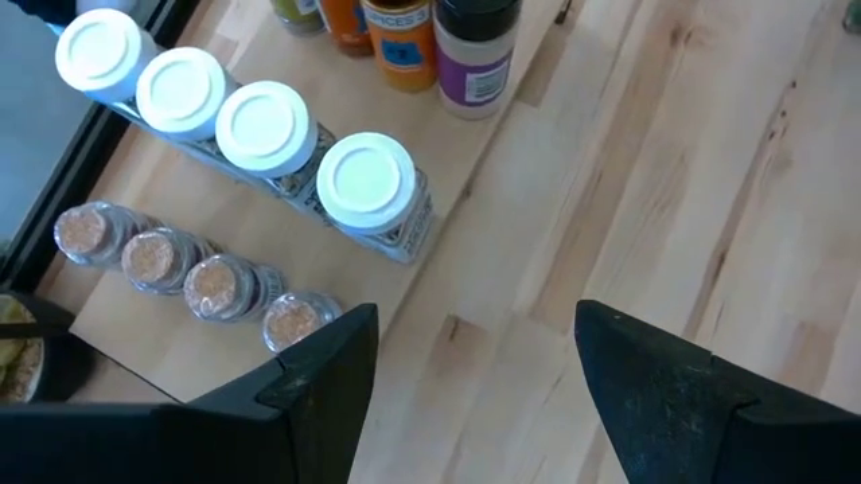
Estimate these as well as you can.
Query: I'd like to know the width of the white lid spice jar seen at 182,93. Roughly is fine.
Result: roughly 4cm
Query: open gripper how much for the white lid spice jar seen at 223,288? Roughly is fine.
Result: I'd estimate 4cm.
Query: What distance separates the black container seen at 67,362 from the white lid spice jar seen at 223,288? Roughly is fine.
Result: Around 18cm.
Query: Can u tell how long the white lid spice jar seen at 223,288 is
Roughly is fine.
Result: It's 6cm long.
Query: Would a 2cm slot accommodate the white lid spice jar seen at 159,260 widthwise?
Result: No
